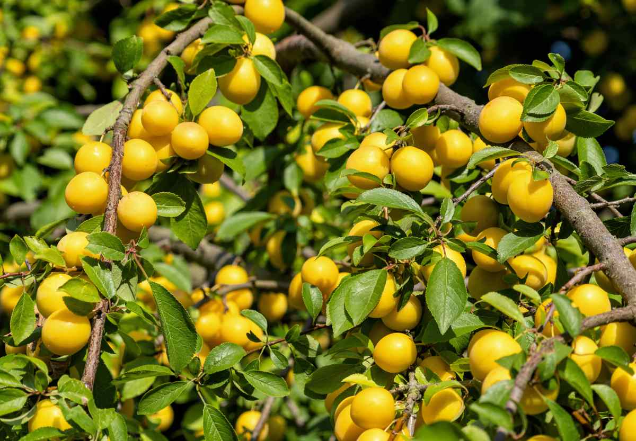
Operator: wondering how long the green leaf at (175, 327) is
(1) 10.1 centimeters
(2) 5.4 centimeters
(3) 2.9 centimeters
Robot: 2
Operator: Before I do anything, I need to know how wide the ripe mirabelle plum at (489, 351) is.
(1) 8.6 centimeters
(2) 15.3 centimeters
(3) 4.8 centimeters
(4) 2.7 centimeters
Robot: 4
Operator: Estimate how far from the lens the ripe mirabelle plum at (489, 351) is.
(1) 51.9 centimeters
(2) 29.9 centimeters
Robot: 1
